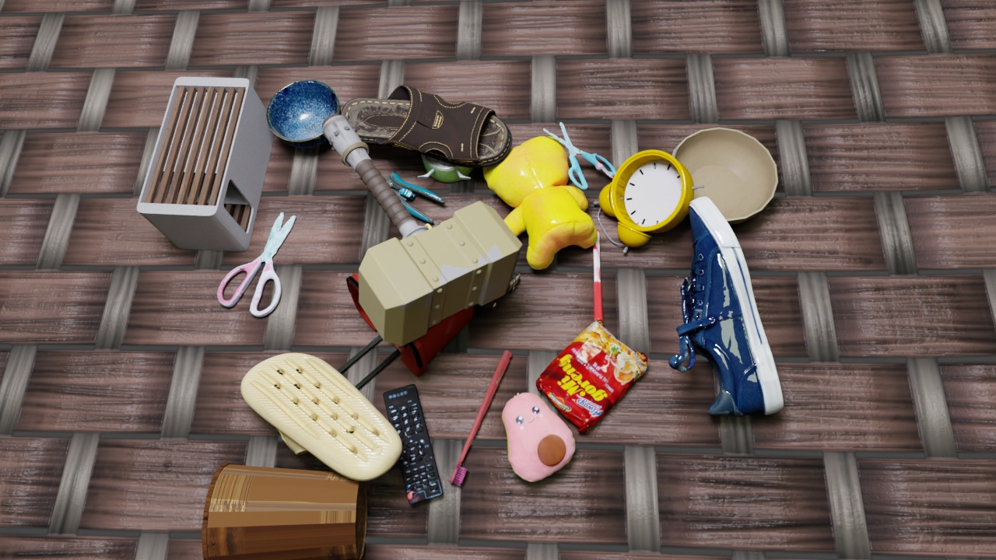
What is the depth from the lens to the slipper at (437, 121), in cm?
104.1
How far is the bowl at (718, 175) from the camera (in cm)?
103.6
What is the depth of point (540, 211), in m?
0.981
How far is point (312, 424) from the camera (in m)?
0.884
